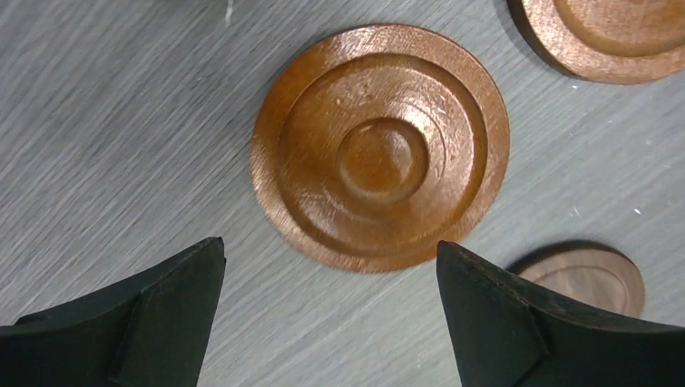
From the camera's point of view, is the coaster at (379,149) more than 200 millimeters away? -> no
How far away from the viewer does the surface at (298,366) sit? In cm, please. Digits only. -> 22.3
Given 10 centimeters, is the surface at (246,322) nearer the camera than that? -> no
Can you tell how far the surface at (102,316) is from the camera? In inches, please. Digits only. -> 2.9
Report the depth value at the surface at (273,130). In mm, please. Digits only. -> 157
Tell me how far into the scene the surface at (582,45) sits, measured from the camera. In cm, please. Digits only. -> 15.3
